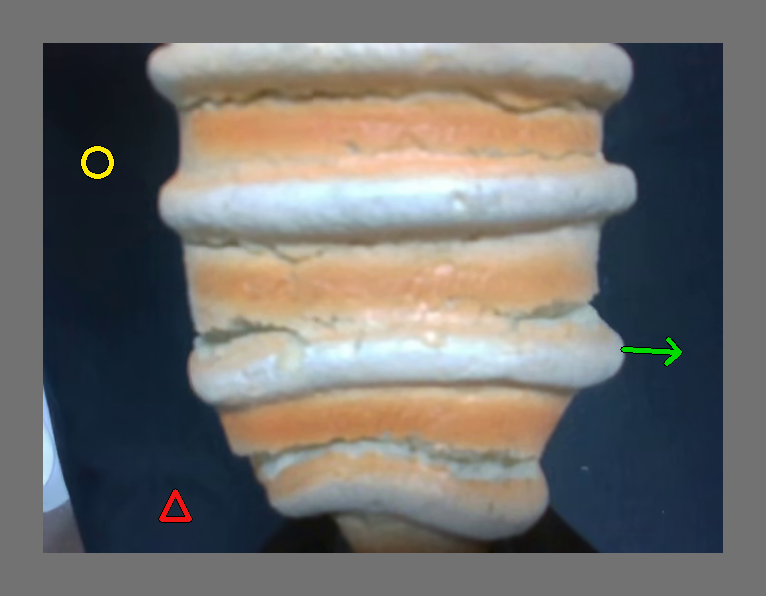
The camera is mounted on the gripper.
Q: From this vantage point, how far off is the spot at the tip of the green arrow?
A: roughly 379mm
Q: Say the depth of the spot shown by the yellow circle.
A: roughly 319mm
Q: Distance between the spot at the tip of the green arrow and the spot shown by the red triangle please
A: roughly 297mm
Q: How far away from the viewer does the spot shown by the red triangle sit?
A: roughly 353mm
